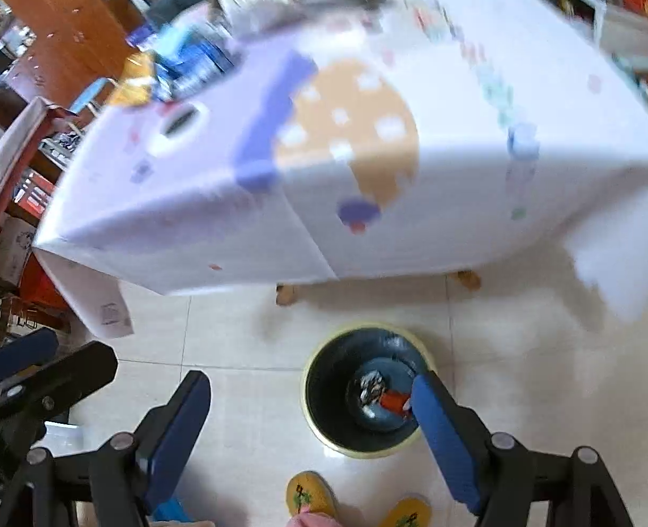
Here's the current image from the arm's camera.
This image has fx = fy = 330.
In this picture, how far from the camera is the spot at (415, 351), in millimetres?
539 millimetres
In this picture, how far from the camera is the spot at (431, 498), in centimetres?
58.1 centimetres
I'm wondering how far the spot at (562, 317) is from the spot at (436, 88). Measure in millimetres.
758 millimetres
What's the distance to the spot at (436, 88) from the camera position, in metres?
0.186 metres
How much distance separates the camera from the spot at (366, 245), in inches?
10.5 inches
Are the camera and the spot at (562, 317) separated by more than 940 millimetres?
no
